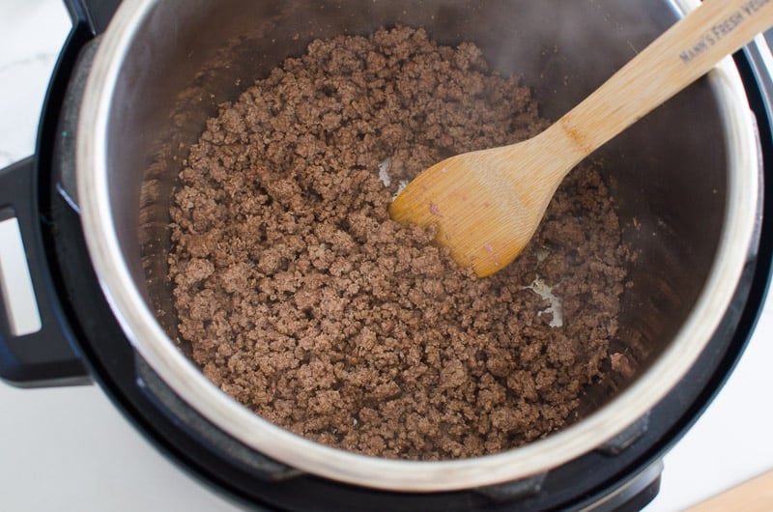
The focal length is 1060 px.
**Question:** Tell me: the spot at (22, 203) or the spatula head, which is nearer the camera? Answer in a sentence.
**Answer:** Pretty sure it's the spot at (22, 203).

**Question:** Less than 20 cm from the camera: is that where the ground beef is? (yes/no)
**Answer:** no

**Question:** Compute the depth of the spot at (292, 218) in camera coordinates. Tell me briefly.
**Answer:** Approximately 48 cm.

**Question:** Measure the straight-line distance from the spatula head at (472, 210) to the ground beef at (382, 279). Answer in a sentence.
**Answer:** They're about 5 cm apart.

**Question:** How far is the spot at (653, 205) from where the picture was taken? Tell me briefly.
**Answer:** 46 cm from the camera.

**Question:** Please report the distance between the lens and the spot at (330, 106). Tell me briefly.
**Answer:** Approximately 50 cm.

